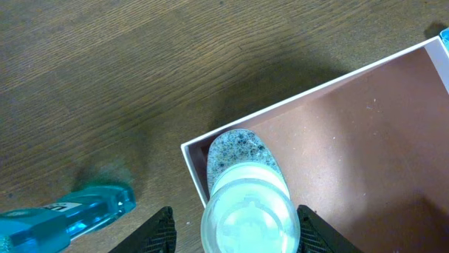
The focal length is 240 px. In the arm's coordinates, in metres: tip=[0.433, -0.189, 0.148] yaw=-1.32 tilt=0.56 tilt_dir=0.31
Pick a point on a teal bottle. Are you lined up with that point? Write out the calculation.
Teal bottle: at (66, 217)
Where the gripper would land: (234, 218)
Offset right in the picture ≈ -0.110 m
Offset up in the picture ≈ -0.016 m
Picture right, in the arm's axes = (cos(yaw), sin(yaw)) = (cos(-1.32), sin(-1.32)) = (0.248, -0.969)
Picture up, in the arm's axes = (-sin(yaw), cos(yaw)) = (0.969, 0.248)
Move = offset right × picture right + offset up × picture up = -0.110 × (0.248, -0.969) + (-0.016) × (0.969, 0.248) = (-0.043, 0.103) m
Goal = tip + move = (0.433, -0.189) + (-0.043, 0.103) = (0.390, -0.086) m
Length of the move = √((-0.043)² + 0.103²) = 0.112 m
Lined up (within 0.02 m)? 0.112 ≥ 0.02, so no
